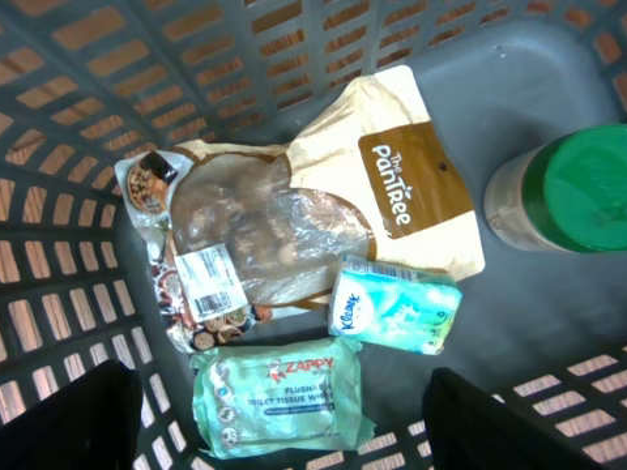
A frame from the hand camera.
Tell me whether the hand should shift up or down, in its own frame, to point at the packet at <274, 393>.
Down.
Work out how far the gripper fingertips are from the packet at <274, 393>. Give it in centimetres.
20.2cm.
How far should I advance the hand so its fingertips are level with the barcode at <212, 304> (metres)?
0.173m.
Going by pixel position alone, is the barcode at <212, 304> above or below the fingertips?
Above.
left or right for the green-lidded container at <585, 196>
Right.
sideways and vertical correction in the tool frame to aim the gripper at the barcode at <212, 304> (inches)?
1.8in left; 4.0in down.
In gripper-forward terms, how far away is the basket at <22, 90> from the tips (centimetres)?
12.0cm.
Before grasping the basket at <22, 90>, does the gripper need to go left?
Yes.
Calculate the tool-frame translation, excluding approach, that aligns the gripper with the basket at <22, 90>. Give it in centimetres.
11.0cm left; 4.8cm up.
